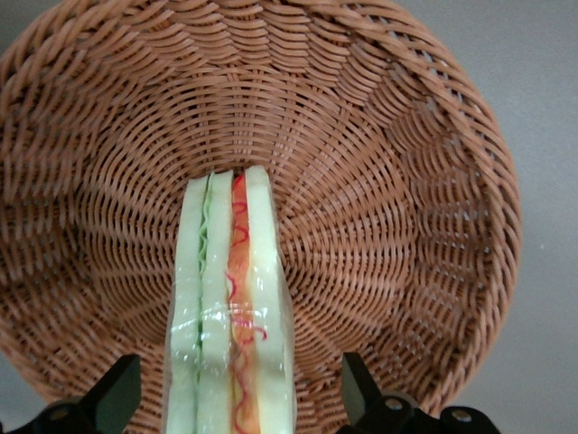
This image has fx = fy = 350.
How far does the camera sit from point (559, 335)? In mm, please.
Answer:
Depth: 254 millimetres.
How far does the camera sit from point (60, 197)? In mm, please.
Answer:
Depth: 205 millimetres.
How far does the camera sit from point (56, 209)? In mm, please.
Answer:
Depth: 207 millimetres.
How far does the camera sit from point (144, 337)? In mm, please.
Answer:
Depth: 237 millimetres.
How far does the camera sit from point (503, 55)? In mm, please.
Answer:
Depth: 197 millimetres.
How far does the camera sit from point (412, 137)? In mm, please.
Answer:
Depth: 186 millimetres.
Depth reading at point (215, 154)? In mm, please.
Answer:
It's roughly 202 millimetres from the lens.
